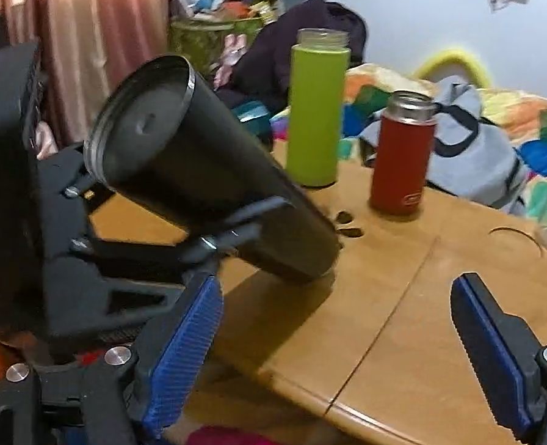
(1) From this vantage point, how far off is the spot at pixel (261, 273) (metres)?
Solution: Looks like 0.320 m.
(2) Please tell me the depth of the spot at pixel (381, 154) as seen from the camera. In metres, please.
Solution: I'd estimate 0.379 m.
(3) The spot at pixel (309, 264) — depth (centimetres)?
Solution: Roughly 26.5 cm from the viewpoint.
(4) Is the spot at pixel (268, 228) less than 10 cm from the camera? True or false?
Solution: false
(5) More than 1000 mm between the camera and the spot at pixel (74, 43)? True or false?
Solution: true
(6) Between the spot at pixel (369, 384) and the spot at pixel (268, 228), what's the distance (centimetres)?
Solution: Looks like 12.5 cm.
